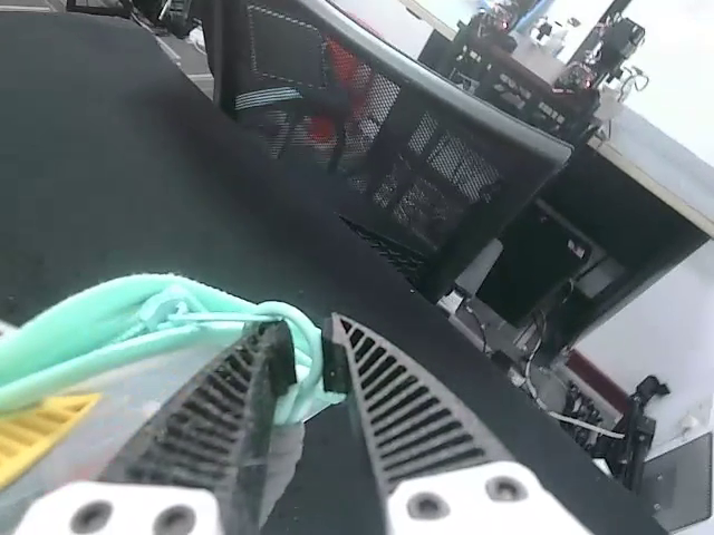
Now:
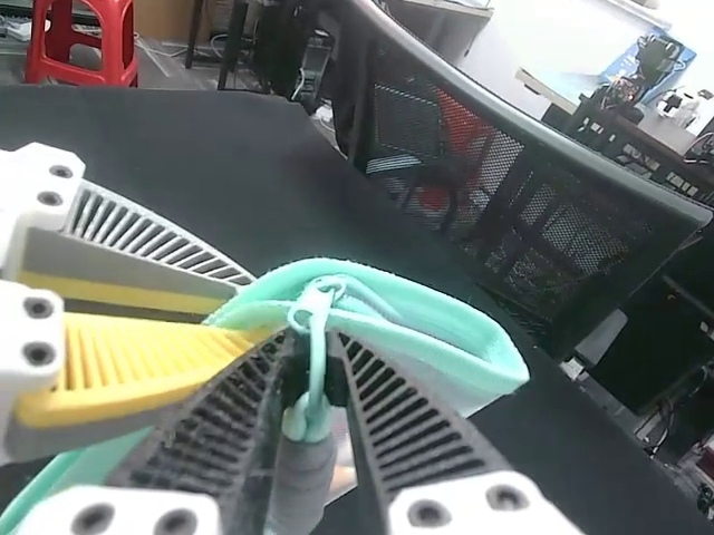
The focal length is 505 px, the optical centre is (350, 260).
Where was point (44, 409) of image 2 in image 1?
out of view
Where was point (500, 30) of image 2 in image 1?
out of view
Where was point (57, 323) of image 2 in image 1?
out of view
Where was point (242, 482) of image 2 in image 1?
on the gripper
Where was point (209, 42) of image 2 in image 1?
out of view
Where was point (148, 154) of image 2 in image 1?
out of view
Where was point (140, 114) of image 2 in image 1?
out of view
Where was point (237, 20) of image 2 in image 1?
out of view
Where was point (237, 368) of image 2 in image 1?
on the gripper
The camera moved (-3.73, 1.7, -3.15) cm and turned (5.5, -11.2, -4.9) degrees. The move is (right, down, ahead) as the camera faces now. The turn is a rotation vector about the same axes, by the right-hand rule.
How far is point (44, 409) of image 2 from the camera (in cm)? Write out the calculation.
Same point in image 1: out of view, so can't triangulate
Depth ≈ 9.8 cm
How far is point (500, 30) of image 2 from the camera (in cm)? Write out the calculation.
Same point in image 1: out of view, so can't triangulate
Depth ≈ 213.2 cm
